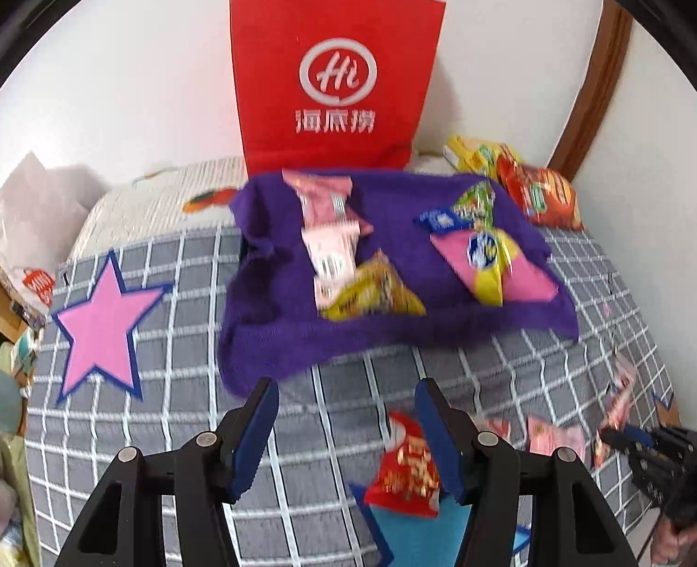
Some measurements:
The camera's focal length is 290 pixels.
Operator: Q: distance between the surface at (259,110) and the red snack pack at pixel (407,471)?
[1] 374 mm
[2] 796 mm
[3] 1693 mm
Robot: [1]
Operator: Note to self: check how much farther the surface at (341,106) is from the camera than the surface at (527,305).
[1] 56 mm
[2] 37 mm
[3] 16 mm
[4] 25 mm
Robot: [1]
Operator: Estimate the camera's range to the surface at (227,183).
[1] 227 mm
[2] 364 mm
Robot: [2]
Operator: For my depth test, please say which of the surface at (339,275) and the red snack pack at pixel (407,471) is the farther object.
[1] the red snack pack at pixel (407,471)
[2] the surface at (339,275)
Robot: [2]
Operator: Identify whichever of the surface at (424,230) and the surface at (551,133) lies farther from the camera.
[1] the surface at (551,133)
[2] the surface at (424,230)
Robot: [1]
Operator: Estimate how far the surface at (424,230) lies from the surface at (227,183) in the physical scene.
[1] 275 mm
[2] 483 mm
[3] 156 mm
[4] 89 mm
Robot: [1]
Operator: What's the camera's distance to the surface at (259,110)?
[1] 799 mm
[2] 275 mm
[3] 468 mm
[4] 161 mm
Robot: [2]
